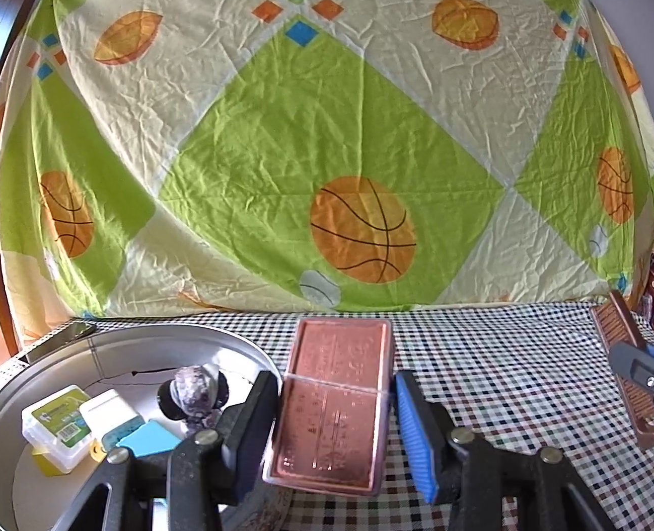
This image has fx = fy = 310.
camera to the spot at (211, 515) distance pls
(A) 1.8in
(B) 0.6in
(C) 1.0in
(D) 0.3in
A
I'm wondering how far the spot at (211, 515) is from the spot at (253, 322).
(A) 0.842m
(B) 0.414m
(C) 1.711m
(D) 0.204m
B
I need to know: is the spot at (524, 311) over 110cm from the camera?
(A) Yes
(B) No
B
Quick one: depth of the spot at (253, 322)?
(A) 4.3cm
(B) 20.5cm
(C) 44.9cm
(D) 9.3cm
C
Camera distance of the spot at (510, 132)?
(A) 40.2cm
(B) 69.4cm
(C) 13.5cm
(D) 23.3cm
A
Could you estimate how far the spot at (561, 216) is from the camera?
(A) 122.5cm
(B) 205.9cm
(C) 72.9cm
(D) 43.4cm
D
